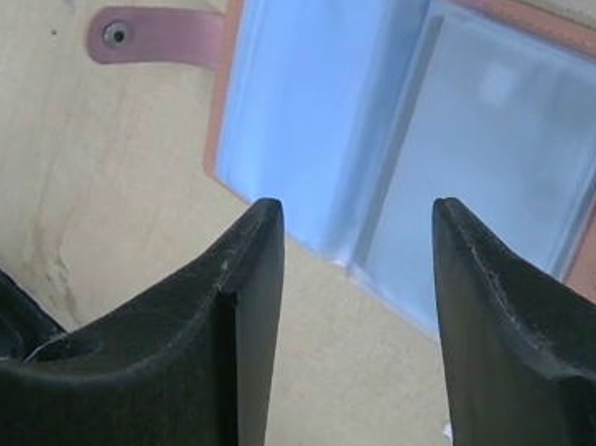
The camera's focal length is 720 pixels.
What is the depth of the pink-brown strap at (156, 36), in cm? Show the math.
Actual size ≈ 4.8 cm
Edge pixels: (88, 32), (221, 40)
Apparent size = sqrt((221 - 88)^2 + (40 - 32)^2) = 133 px
Depth = focal length * actual size / apparent size = 720 * 4.8 / 133 = 26.0 cm
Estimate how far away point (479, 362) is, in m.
0.088
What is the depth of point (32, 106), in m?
0.368
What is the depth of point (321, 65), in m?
0.230
